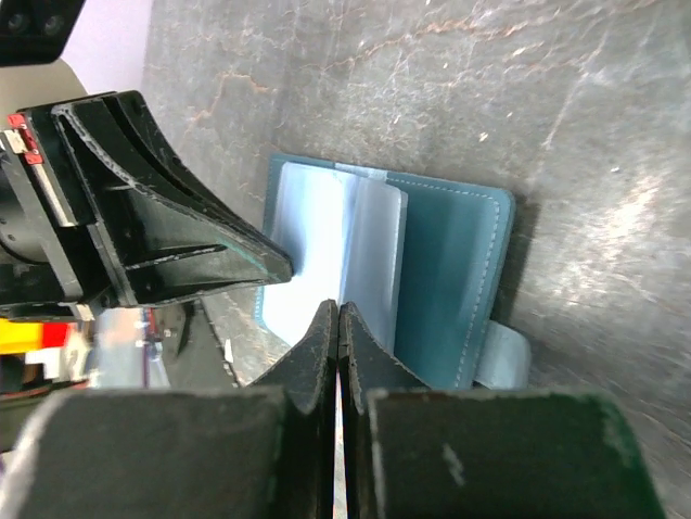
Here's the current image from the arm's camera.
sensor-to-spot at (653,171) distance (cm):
10.5
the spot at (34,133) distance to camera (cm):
16.7
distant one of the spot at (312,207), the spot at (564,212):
spot at (312,207)
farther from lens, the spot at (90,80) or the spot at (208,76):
spot at (90,80)
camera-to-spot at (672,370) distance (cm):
10.2
